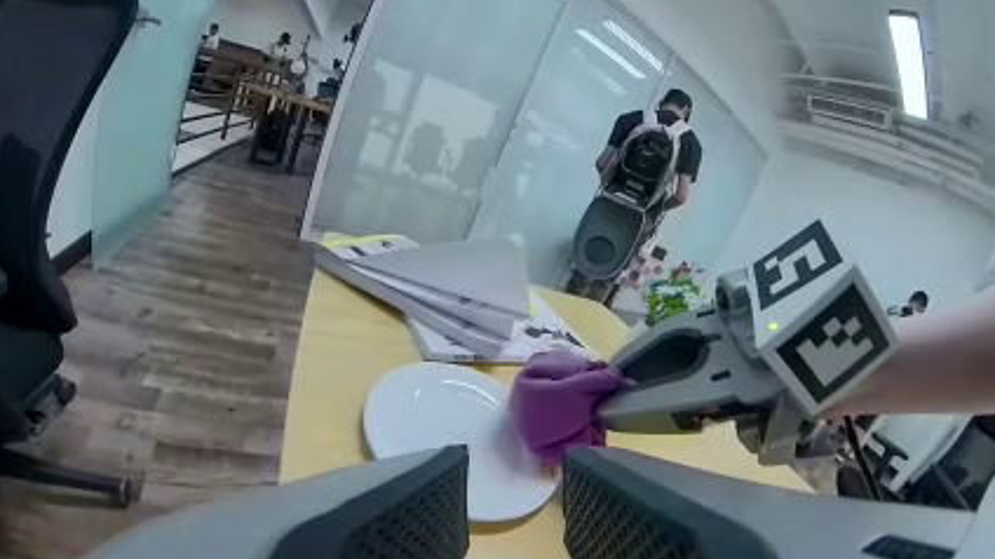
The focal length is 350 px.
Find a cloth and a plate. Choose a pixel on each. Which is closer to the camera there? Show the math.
Cloth: pixel (557, 393), depth ≈ 23.9 cm
Plate: pixel (423, 407), depth ≈ 26.6 cm
Compare the depths: 23.9 < 26.6
Closer to the camera: cloth
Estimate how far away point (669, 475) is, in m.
0.081
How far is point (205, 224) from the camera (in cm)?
168.3
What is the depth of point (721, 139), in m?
3.203
